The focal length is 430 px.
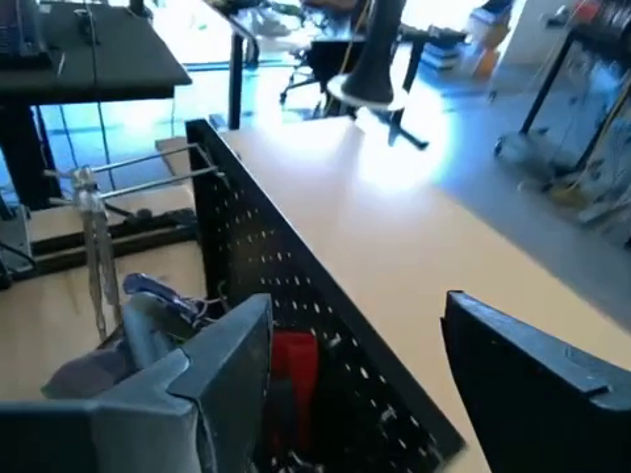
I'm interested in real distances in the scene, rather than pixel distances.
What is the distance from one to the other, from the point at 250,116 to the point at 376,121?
1.000 m

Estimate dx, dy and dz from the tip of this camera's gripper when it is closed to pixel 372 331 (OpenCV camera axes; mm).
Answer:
(16, 27, 96)

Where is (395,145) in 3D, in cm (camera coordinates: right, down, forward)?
(60.7, -69.6, 324.2)

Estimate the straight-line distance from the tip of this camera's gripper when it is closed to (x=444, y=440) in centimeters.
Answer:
9.5

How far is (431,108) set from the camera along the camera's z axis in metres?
3.918

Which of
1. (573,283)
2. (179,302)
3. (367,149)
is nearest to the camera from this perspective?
(179,302)

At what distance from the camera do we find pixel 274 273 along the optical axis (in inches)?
11.59

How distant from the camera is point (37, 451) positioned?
37mm

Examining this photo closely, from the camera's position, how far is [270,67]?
12.399 ft

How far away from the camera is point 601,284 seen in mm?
2307

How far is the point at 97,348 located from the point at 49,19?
955 millimetres

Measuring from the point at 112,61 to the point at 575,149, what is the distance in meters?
3.494

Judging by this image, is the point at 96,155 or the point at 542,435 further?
the point at 96,155

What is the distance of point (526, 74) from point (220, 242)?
18.399 ft

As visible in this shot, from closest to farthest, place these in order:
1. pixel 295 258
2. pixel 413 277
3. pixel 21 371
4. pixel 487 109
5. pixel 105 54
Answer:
pixel 295 258
pixel 21 371
pixel 413 277
pixel 105 54
pixel 487 109

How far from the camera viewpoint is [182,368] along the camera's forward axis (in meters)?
0.068

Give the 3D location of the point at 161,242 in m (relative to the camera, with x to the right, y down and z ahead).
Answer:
(-0.304, 0.012, 0.842)

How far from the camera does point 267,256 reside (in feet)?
0.990

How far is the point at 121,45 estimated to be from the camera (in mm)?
1105

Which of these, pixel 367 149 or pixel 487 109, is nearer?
pixel 367 149

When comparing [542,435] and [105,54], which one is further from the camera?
[105,54]

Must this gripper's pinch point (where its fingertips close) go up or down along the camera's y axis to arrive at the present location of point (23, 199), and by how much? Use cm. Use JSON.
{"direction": "up", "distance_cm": 10.6}

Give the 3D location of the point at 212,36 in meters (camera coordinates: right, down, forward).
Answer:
(-0.828, -1.611, 3.427)

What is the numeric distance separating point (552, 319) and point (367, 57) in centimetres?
146.4

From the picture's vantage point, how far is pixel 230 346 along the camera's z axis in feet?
0.247

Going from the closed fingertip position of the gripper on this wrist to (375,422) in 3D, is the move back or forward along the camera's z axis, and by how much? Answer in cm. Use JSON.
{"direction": "forward", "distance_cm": 9.3}

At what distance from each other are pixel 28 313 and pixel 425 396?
71.1 cm
